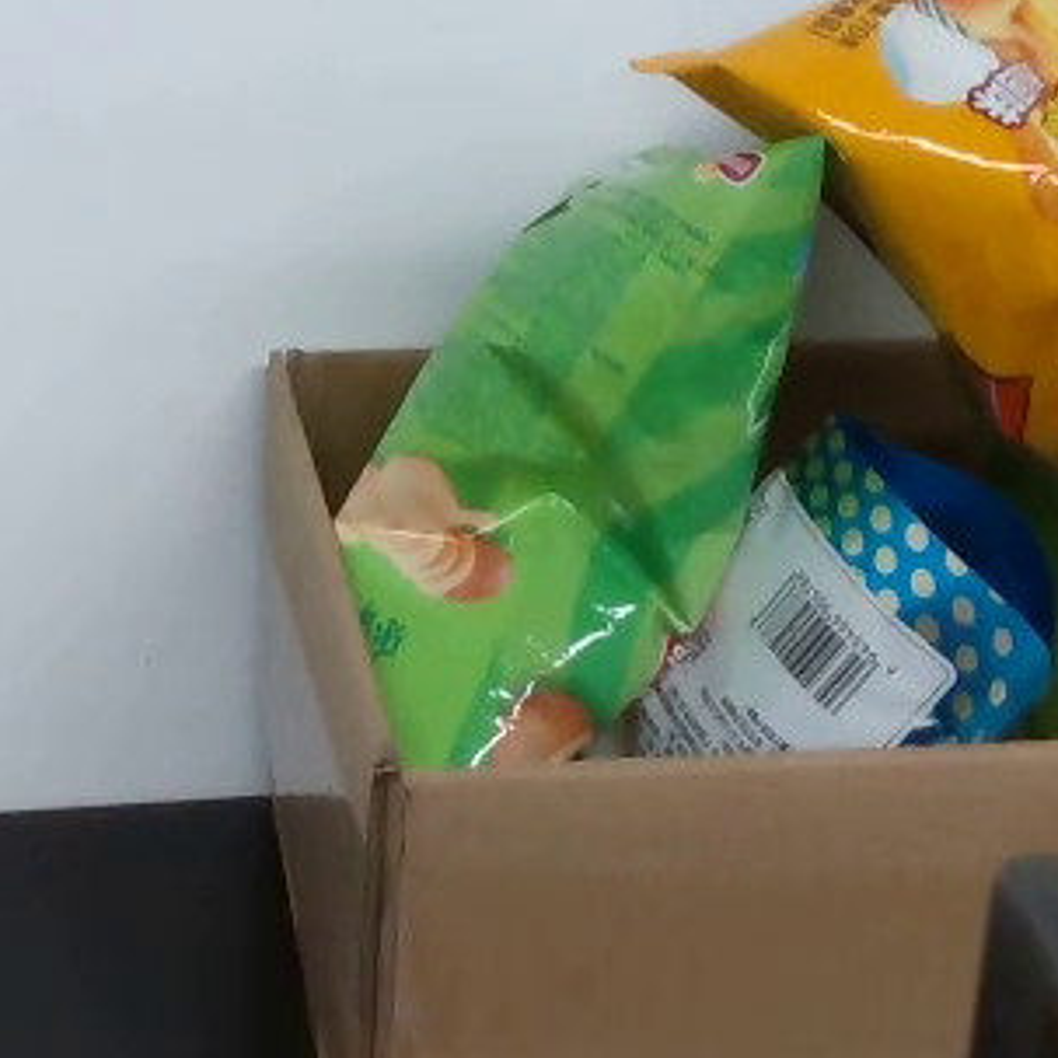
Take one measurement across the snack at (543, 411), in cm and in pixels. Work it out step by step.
True size: about 8.1 cm
Edge pixels: (437, 350), (739, 525)
Apparent size = sqrt((739 - 437)^2 + (525 - 350)^2) = 349 px
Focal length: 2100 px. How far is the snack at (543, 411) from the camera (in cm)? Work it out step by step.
Distance from the camera = focal length * true size / apparent size = 2100 * 8.1 / 349 = 48.7 cm
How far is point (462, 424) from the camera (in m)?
0.490
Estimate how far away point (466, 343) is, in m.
0.492
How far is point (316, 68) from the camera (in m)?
0.543
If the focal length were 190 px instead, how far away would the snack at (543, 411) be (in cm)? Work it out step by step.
Distance from the camera = focal length * true size / apparent size = 190 * 8.1 / 349 = 4.4 cm
